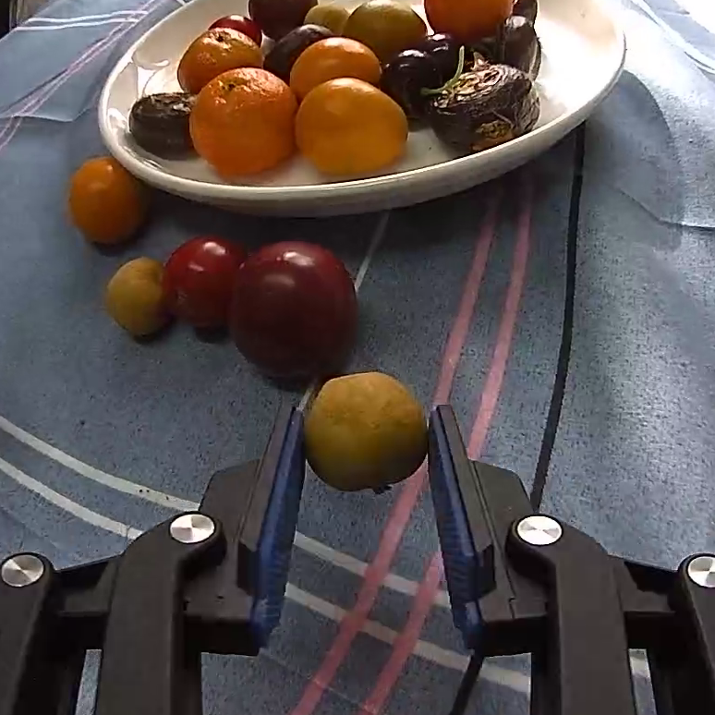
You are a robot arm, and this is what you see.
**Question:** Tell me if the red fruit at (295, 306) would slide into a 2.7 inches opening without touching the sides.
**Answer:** yes

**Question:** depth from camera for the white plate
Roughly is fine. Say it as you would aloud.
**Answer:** ten inches

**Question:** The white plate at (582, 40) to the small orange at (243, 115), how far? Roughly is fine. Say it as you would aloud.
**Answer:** six inches

